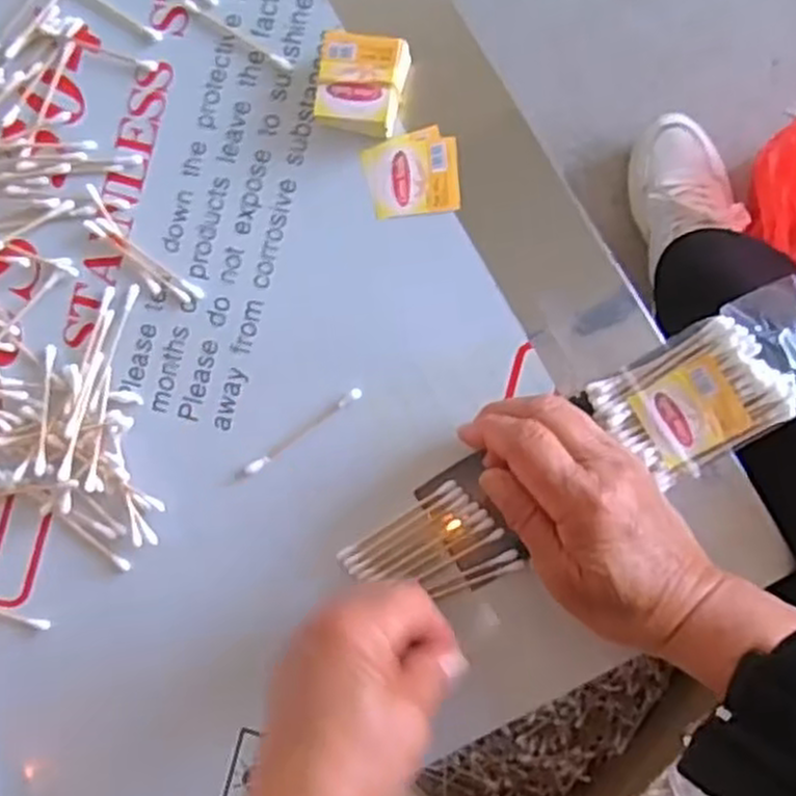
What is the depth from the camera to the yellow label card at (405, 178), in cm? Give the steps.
Opposite edges: (363, 171), (459, 171)
True span parallel to the image plane ≈ 5.1 cm
Span in the image = 459 - 363 = 96 px
Focal length ≈ 820 px
Distance = focal length · true span / span in the image = 820 · 5.1 / 96 = 43.6 cm
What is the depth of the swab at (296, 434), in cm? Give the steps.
Opposite edges: (238, 478), (361, 389)
True span parallel to the image plane ≈ 8.0 cm
Span in the image = √((361 - 238)² + (478 - 389)²) = 152 px
Distance = focal length · true span / span in the image = 820 · 8.0 / 152 = 43.2 cm
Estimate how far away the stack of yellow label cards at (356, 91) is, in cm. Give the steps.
Opposite edges: (369, 35), (355, 132)
True span parallel to the image plane ≈ 5.1 cm
Span in the image = √((369 - 355)² + (132 - 35)²) = 98 px
Distance = focal length · true span / span in the image = 820 · 5.1 / 98 = 42.7 cm
